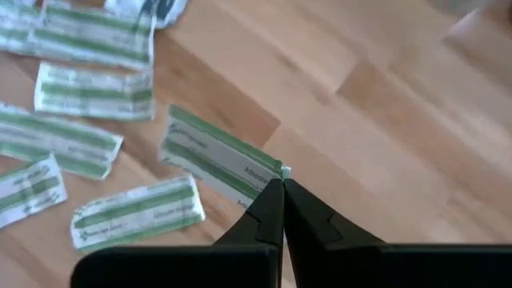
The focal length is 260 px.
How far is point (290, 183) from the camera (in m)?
0.100
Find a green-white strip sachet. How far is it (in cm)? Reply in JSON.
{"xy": [158, 208], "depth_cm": 18.0}
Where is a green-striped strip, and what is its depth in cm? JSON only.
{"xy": [18, 198], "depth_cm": 17.3}
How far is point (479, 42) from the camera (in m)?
0.216
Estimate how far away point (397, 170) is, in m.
0.197
